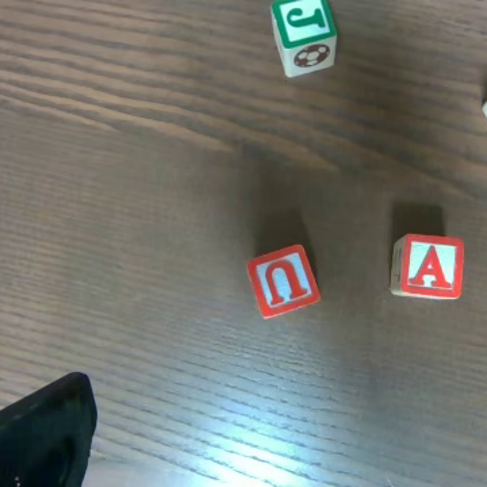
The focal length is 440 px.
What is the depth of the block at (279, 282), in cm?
22.0
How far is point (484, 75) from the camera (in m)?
0.262
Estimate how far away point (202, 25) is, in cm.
27.0
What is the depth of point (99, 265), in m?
0.251
